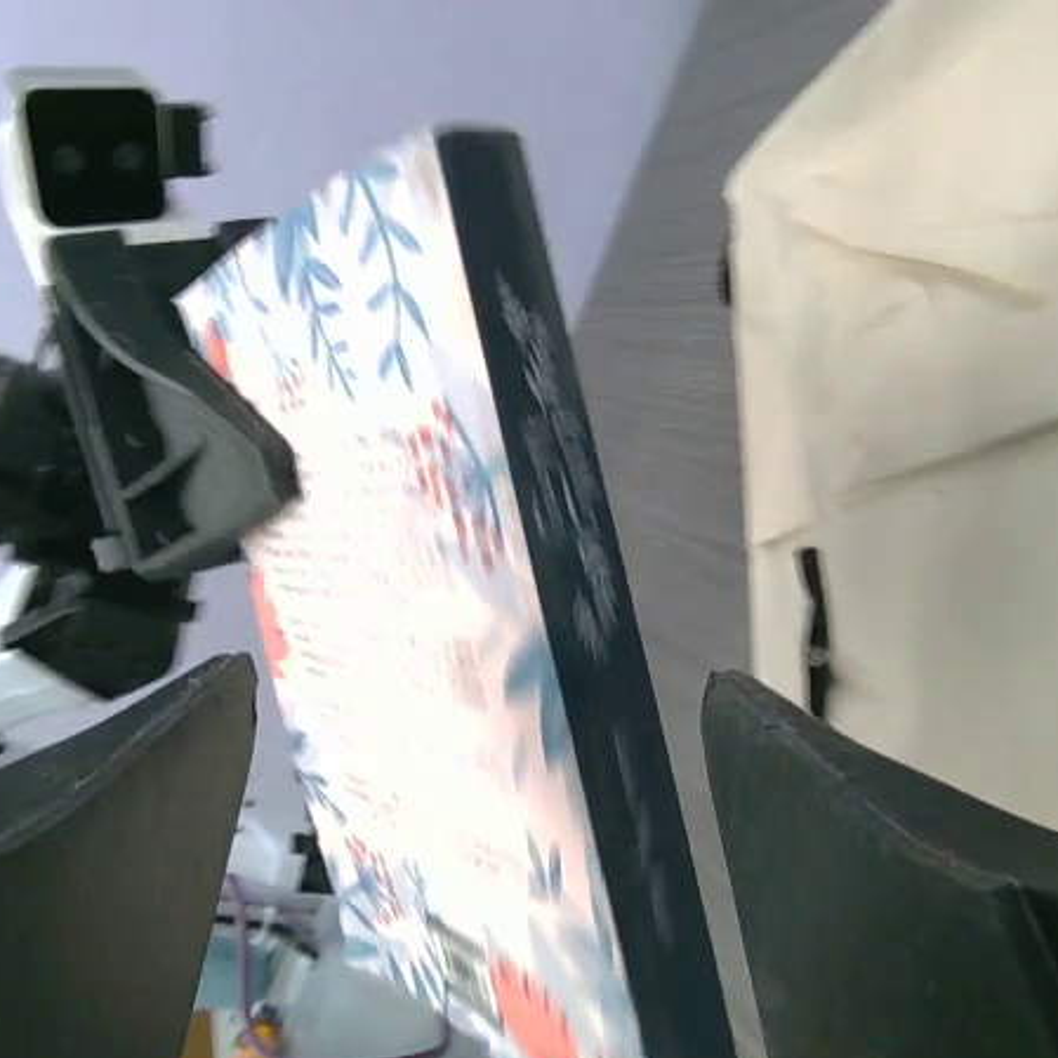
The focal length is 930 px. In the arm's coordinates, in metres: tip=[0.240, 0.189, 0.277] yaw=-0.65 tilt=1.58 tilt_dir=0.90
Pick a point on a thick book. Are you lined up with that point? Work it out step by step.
Thick book: pixel (455, 658)
Spot straight below the gripper: (571, 707)
Offset right in the image: about -0.021 m
Offset up in the image: about 0.019 m
Image right, in the arm's axes = (cos(yaw), sin(yaw)) = (cos(-0.65), sin(-0.65)) = (0.796, -0.605)
Image up, in the arm's axes = (-sin(yaw), cos(yaw)) = (0.605, 0.796)
Move = offset right * image right + offset up * image up = -0.021 * (0.796, -0.605) + 0.019 * (0.605, 0.796) = (-0.005, 0.028) m
Target = tip + move = (0.240, 0.189) + (-0.005, 0.028) = (0.235, 0.217) m
Length of the move = sqrt((-0.005)^2 + 0.028^2) = 0.028 m
Lined up (within 0.02 m)? 0.028 >= 0.02, so no
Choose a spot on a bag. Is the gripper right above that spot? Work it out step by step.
Bag: pixel (990, 222)
Spot straight below the gripper: (571, 707)
Offset right in the image: about 0.053 m
Offset up in the image: about 0.234 m
Image right, in the arm's axes = (cos(yaw), sin(yaw)) = (cos(-0.65), sin(-0.65)) = (0.796, -0.605)
Image up, in the arm's axes = (-sin(yaw), cos(yaw)) = (0.605, 0.796)
Move = offset right * image right + offset up * image up = 0.053 * (0.796, -0.605) + 0.234 * (0.605, 0.796) = (0.184, 0.154) m
Target = tip + move = (0.240, 0.189) + (0.184, 0.154) = (0.424, 0.343) m
Length of the move = sqrt(0.184^2 + 0.154^2) = 0.240 m
Lined up (within 0.02 m)? 0.240 >= 0.02, so no
